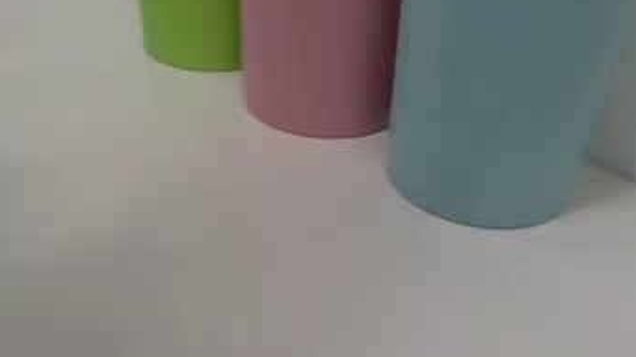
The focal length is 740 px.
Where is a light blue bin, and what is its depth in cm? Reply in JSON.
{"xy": [516, 13], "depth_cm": 43.6}
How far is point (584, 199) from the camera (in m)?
0.576
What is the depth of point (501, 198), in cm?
52.0
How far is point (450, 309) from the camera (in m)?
0.465
